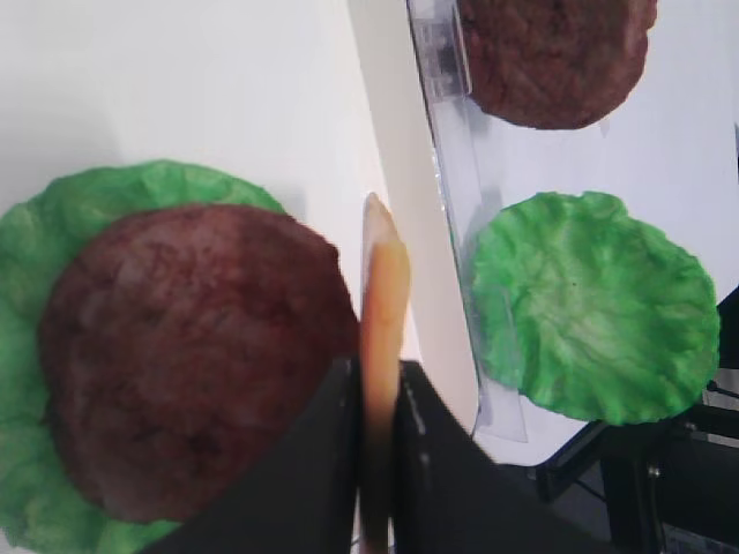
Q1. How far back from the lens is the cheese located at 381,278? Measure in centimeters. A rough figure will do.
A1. 9 cm

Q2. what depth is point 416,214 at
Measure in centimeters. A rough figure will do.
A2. 25 cm

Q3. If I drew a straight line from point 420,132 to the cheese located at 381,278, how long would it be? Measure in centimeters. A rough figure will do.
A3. 16 cm

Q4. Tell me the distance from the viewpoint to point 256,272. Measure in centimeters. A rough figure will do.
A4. 15 cm

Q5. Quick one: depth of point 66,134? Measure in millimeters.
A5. 168 mm

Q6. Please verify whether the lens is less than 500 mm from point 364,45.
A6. yes

